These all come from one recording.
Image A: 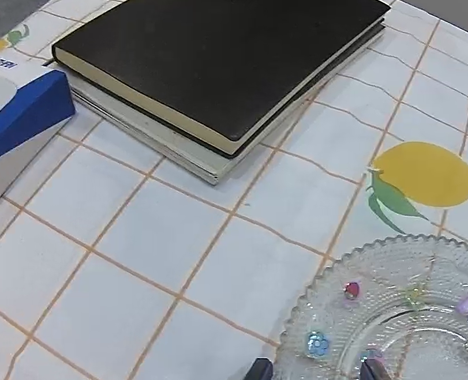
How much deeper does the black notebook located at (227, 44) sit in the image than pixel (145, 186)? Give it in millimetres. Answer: about 37 mm
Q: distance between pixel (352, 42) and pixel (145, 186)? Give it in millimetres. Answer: about 170 mm
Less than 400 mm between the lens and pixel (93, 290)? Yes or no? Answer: yes
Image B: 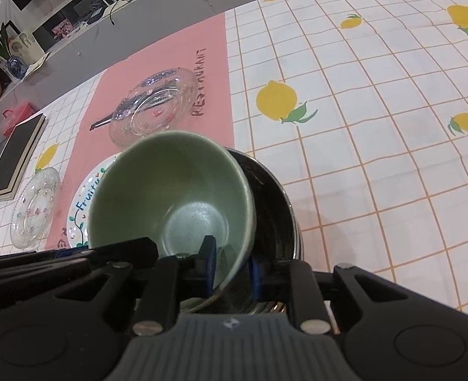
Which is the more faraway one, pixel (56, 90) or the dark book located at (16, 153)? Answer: pixel (56, 90)
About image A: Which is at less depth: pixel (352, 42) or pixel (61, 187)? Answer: pixel (61, 187)
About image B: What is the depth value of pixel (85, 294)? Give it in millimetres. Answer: about 75 mm
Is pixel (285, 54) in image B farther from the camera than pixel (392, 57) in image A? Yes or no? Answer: yes
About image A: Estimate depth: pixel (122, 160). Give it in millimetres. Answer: about 225 mm
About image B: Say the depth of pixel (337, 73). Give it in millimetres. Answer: about 305 mm
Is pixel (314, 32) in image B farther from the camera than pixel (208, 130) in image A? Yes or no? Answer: yes
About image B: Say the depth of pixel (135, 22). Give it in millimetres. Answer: about 1300 mm
